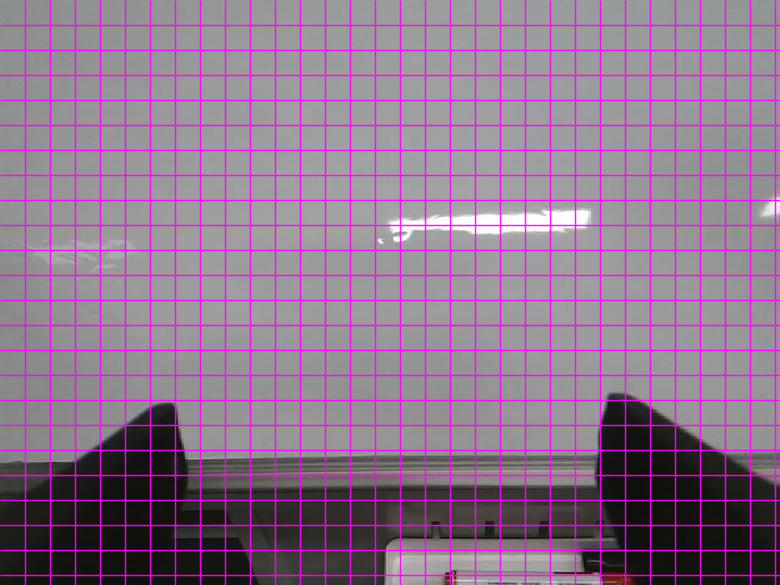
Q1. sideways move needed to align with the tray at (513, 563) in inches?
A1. Best guess: 3.6 in to the right.

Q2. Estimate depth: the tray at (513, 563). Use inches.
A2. Approximately 17.8 in.

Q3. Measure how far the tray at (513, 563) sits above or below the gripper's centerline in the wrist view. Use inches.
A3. 11.4 in down relative to the gripper axis.

